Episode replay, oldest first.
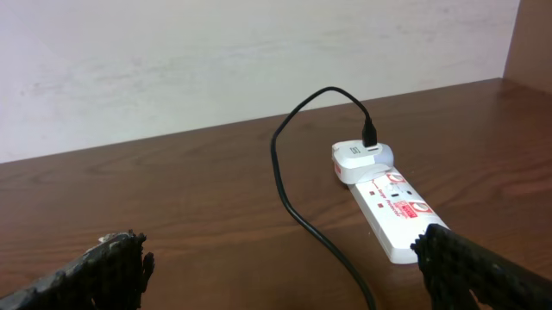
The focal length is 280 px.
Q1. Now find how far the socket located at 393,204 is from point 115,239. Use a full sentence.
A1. As the crow flies, point 115,239 to the socket located at 393,204 is 0.291 m.

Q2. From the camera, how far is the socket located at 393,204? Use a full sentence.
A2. By my estimate, the socket located at 393,204 is 0.311 m from the camera.

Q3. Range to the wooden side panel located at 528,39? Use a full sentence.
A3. From where the picture was taken, the wooden side panel located at 528,39 is about 0.557 m away.

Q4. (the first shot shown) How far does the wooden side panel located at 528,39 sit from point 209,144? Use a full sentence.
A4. Measured in 3D, the distance from point 209,144 to the wooden side panel located at 528,39 is 0.671 m.

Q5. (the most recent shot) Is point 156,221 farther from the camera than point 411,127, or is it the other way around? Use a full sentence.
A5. Of point 156,221 and point 411,127, the one sitting further away is point 411,127.

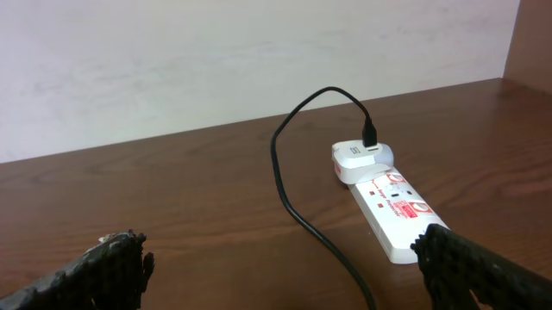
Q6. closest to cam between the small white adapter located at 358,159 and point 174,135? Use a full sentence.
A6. Depth-wise, of the small white adapter located at 358,159 and point 174,135, the nearer is the small white adapter located at 358,159.

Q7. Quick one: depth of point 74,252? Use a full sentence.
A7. Point 74,252 sits 0.353 m from the camera.

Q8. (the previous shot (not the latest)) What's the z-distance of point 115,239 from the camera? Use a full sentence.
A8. The estimated depth of point 115,239 from the camera is 0.086 m.

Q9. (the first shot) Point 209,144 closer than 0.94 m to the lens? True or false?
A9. True

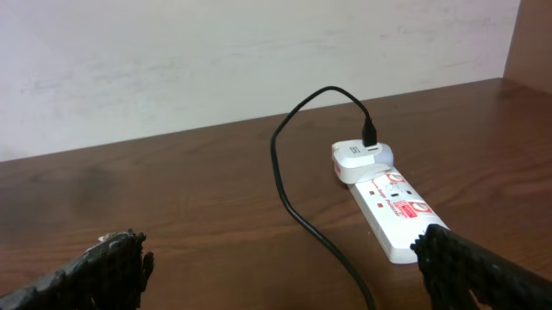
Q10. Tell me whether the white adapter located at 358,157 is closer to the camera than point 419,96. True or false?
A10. True

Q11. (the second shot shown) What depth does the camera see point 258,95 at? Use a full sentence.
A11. The camera is separated from point 258,95 by 0.610 m.

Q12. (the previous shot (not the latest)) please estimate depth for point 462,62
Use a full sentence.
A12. Point 462,62 has a depth from the camera of 0.619 m.

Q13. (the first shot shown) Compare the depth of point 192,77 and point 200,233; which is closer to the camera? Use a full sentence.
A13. Of point 192,77 and point 200,233, the camera is closer to point 200,233.

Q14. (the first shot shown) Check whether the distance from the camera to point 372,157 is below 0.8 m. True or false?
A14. True

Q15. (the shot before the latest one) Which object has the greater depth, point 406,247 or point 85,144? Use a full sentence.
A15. Comparing point 85,144 and point 406,247, the more distant object is point 85,144.

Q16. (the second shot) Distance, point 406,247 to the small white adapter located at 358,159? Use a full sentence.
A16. distance from point 406,247 to the small white adapter located at 358,159 is roughly 0.115 m

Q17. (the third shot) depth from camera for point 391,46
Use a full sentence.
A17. The camera depth at point 391,46 is 0.583 m.

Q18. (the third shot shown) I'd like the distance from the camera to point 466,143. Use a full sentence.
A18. The range from the camera to point 466,143 is 0.436 m.

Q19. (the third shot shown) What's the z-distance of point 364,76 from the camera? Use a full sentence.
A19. The camera sees point 364,76 at a depth of 0.612 m.

